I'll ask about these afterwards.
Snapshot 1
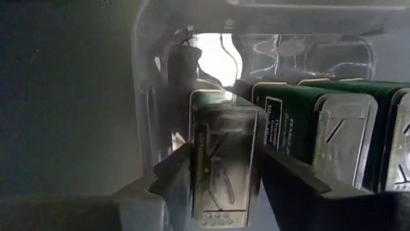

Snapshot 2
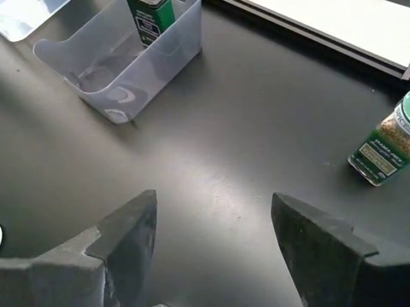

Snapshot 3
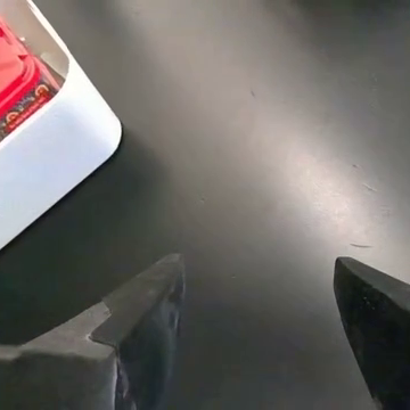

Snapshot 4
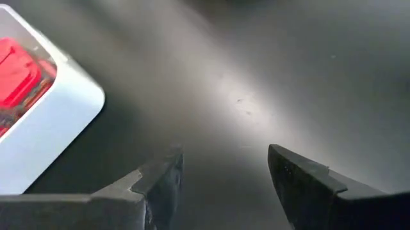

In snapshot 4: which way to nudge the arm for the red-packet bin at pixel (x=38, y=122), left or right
Left.
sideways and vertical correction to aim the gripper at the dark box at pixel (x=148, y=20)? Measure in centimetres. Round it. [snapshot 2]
Left 7 centimeters, up 10 centimeters.
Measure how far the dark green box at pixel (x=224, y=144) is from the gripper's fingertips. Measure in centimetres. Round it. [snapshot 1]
~2 centimeters.
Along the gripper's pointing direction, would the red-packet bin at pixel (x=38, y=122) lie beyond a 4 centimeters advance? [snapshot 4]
Yes.
